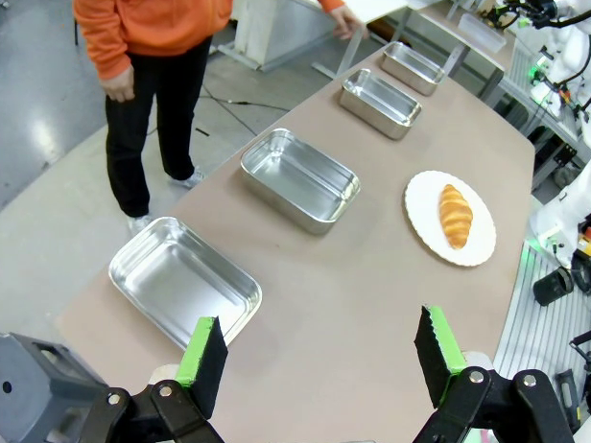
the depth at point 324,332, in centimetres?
Around 48.5 cm
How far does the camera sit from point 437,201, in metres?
Around 0.677 m
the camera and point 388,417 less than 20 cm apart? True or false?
False
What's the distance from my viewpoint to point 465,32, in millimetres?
Around 1558 mm
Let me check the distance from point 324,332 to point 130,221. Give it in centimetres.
Around 121.2 cm
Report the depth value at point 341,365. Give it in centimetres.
Around 46.3 cm
